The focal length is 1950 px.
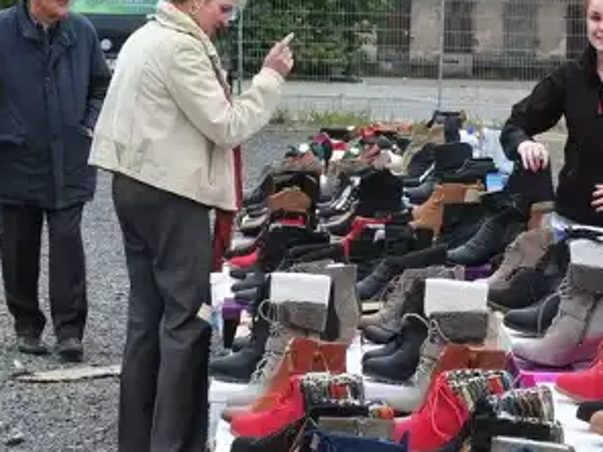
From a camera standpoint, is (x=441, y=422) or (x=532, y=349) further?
(x=532, y=349)

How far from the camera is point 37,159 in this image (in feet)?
29.3

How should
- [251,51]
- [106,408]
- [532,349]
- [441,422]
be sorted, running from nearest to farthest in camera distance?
[441,422]
[532,349]
[106,408]
[251,51]

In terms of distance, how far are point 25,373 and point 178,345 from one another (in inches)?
97.8

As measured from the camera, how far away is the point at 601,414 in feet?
15.9

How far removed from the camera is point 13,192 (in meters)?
8.96

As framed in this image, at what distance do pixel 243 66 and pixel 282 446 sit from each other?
2079 cm

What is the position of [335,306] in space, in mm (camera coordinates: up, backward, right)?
(-250, -6076, 105)

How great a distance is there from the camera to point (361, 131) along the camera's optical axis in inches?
495

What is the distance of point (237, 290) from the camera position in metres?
7.14

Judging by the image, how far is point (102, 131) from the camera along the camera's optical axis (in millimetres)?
6423

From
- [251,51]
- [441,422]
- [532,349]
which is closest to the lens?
[441,422]

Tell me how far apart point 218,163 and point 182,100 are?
0.94 feet

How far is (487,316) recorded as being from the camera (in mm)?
5631

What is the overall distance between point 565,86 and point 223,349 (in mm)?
1518

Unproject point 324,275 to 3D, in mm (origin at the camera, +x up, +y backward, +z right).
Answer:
(-155, -6062, 73)

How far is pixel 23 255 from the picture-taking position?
9.17 meters

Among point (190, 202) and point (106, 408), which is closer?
point (190, 202)

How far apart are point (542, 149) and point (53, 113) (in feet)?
8.96

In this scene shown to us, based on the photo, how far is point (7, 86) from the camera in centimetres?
894

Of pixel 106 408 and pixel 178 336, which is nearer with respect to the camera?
pixel 178 336

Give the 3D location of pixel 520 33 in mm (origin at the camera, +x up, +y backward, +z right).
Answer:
(2902, -29334, 3298)

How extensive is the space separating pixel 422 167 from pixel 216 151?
397 centimetres
